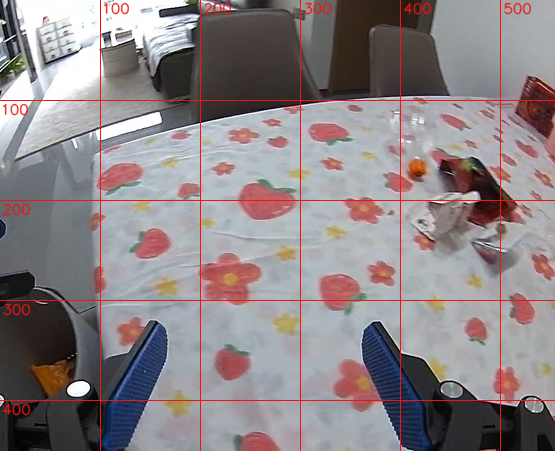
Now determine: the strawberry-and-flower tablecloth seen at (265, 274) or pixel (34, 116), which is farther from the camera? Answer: pixel (34, 116)
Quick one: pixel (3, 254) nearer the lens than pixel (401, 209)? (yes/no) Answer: no
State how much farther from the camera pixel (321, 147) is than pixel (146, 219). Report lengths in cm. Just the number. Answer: 13.3
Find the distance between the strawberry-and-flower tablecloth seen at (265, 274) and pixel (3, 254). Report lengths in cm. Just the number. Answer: 169.0
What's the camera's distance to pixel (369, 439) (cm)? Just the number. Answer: 22.8
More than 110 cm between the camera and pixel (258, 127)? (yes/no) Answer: no
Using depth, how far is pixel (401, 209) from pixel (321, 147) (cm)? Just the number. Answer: 18.0
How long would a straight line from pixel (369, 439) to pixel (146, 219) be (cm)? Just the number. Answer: 37.1
